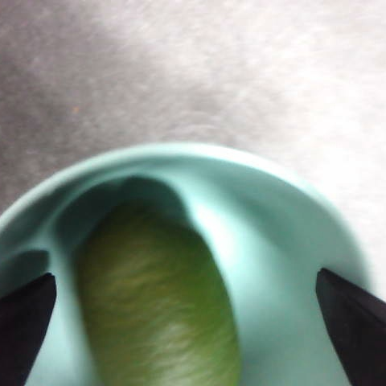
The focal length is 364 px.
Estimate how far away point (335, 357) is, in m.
0.126
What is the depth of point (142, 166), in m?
0.139
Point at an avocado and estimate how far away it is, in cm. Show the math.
Location: (158, 314)
Opposite edges: (81, 309), (226, 289)
Apparent size = √((226 - 81)² + (309 - 289)²) = 146 px
Physical size ≈ 4.7 cm
Depth = focal length · physical size / apparent size = 364 · 4.7 / 146 = 11.7 cm
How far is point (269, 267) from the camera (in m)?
0.152
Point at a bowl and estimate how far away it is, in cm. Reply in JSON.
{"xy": [278, 242], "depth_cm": 14.7}
